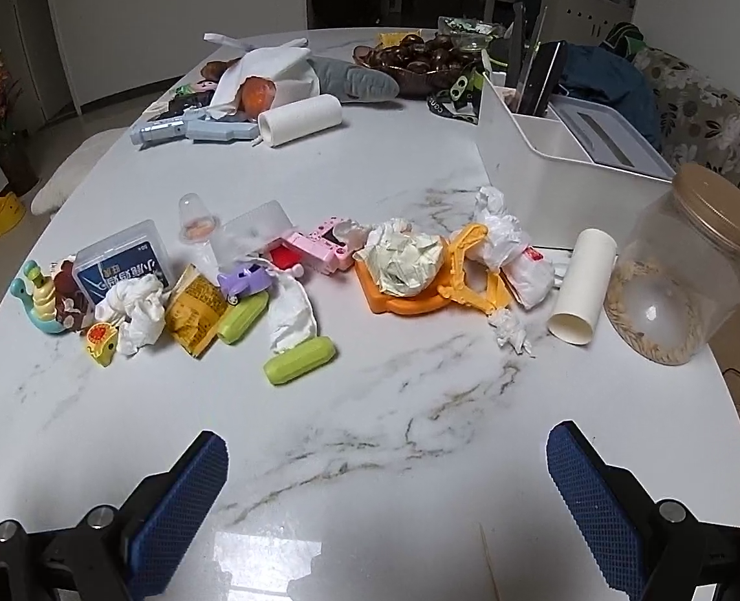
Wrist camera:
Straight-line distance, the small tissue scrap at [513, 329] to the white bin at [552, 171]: 136 mm.
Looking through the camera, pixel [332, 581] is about 184 mm away.
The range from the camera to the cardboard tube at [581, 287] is 275 mm.
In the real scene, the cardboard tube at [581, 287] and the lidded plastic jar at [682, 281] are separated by 84 mm, point to point.
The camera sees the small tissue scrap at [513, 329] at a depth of 284 mm.
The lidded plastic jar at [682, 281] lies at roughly 233 mm from the camera.
